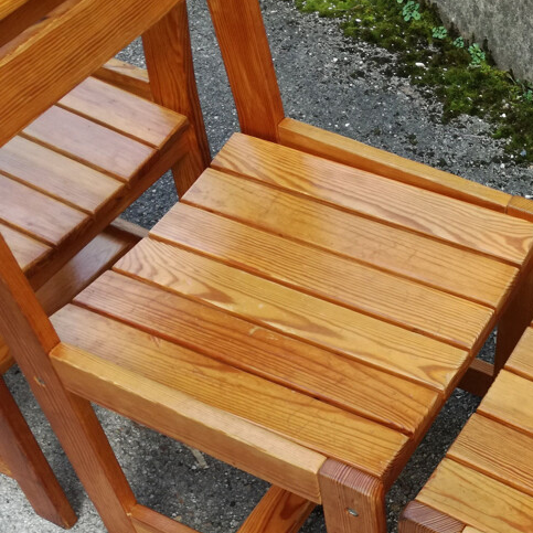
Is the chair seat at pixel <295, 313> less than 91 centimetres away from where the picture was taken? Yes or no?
No
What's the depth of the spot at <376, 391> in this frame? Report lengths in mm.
Around 1320 millimetres
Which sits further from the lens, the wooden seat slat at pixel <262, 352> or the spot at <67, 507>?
The spot at <67, 507>
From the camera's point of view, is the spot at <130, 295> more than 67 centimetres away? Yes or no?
Yes
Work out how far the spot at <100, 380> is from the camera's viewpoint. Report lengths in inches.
Around 52.3 inches
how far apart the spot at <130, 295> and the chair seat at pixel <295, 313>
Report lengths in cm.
Around 17.8 centimetres
